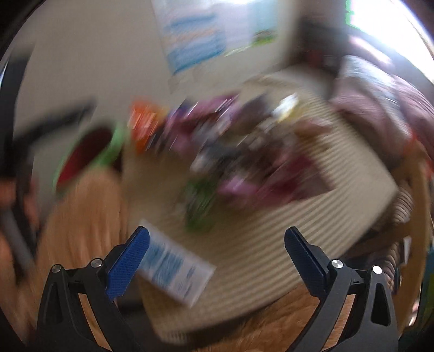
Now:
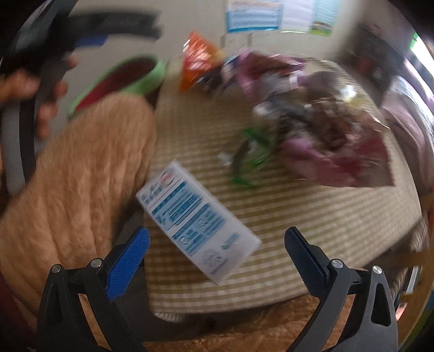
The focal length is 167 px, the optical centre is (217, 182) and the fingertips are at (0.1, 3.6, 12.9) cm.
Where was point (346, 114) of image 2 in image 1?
[273, 140]
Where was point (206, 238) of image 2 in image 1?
[174, 273]
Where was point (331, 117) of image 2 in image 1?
[257, 150]
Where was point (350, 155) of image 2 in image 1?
[284, 176]
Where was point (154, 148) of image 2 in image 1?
[127, 212]
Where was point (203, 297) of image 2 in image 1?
[189, 317]
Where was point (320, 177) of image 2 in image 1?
[260, 203]
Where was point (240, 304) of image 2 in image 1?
[219, 318]
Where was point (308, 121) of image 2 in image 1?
[240, 158]
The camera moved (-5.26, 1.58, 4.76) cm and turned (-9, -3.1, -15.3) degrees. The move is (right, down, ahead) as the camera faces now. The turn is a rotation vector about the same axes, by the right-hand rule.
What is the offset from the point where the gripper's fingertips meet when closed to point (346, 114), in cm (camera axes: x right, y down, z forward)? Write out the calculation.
Match in image 1: (273, 140)
Lens distortion: too large to triangulate
Estimated depth ≈ 14.9 cm
Right of the camera ≈ 16.2 cm
Down from the camera ≈ -8.6 cm
Offset = (right, down, depth) - fingertips = (16.2, -8.6, 14.9) - (0.1, 3.6, 12.9) = (16.1, -12.2, 2.0) cm
Between the fingers? no
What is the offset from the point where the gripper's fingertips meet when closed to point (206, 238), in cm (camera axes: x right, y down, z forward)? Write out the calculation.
Match in image 1: (174, 273)
Lens distortion: too large to triangulate
Estimated depth ≈ 12.4 cm
Right of the camera ≈ -0.9 cm
Down from the camera ≈ 4.4 cm
Offset = (right, down, depth) - fingertips = (-0.9, 4.4, 12.4) - (0.1, 3.6, 12.9) = (-1.0, 0.8, -0.5) cm
Between the fingers? yes
